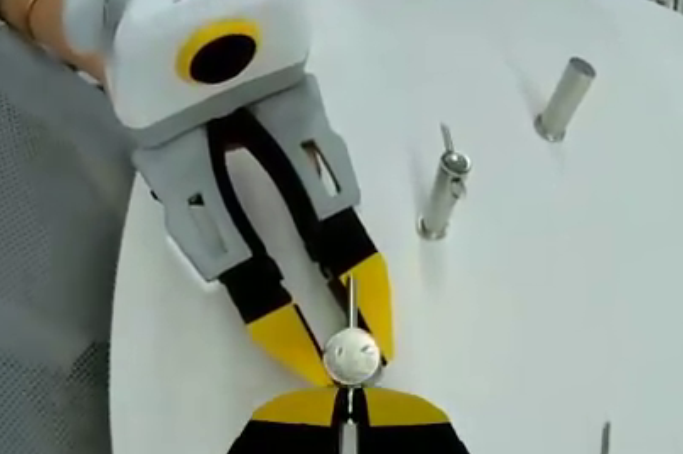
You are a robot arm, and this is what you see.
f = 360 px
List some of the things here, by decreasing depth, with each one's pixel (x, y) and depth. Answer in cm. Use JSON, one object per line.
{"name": "silver metal cylinder", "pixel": [578, 75], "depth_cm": 16.9}
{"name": "silver metal cylinder", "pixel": [453, 170], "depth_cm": 14.2}
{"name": "silver metal cylinder", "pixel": [351, 356], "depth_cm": 11.4}

